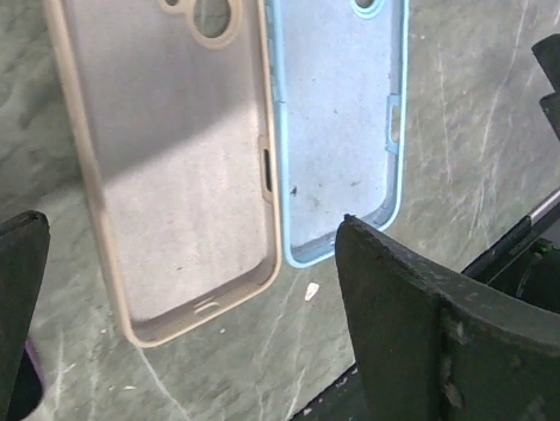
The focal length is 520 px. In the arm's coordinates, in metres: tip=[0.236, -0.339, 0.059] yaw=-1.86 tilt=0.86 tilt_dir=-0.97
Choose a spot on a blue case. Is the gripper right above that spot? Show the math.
Blue case: pixel (338, 75)
Where the gripper would land: (124, 186)
Gap right in the image: about 0.104 m
Gap up in the image: about 0.034 m
Image right, in the arm's axes = (cos(yaw), sin(yaw)) = (cos(-1.86), sin(-1.86)) = (-0.285, -0.958)
Image up, in the arm's axes = (-sin(yaw), cos(yaw)) = (0.958, -0.285)
Move = gap right * image right + gap up * image up = 0.104 * (-0.285, -0.958) + 0.034 * (0.958, -0.285) = (0.003, -0.109) m
New position = tip + move = (0.236, -0.339) + (0.003, -0.109) = (0.239, -0.448) m
Distance to move = sqrt(0.003^2 + (-0.109)^2) = 0.109 m
Lined up (within 0.02 m)? 0.109 >= 0.02, so no
